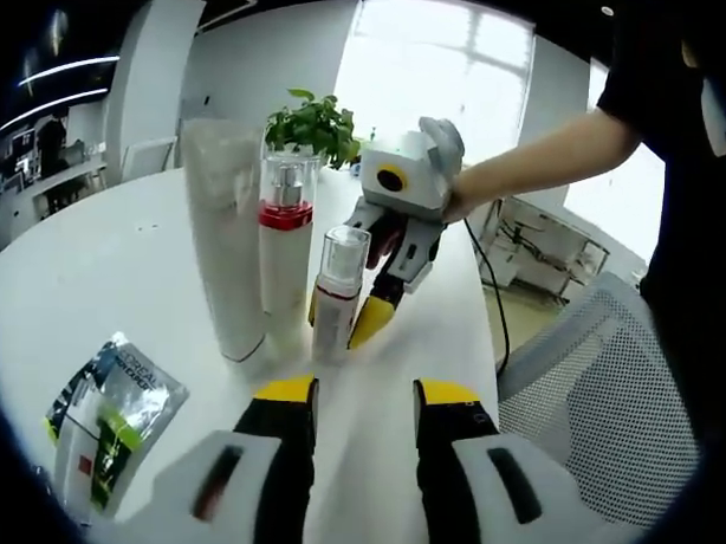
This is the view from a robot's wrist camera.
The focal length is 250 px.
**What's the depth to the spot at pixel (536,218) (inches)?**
Approximately 68.4 in

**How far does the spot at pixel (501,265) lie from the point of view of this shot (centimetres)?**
Approximately 192.7 cm

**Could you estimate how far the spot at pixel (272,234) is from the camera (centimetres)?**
Approximately 15.7 cm

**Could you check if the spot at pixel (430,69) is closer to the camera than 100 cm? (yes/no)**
No

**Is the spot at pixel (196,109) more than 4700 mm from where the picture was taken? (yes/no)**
No

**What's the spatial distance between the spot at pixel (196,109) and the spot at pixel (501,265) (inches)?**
Approximately 158.1 in

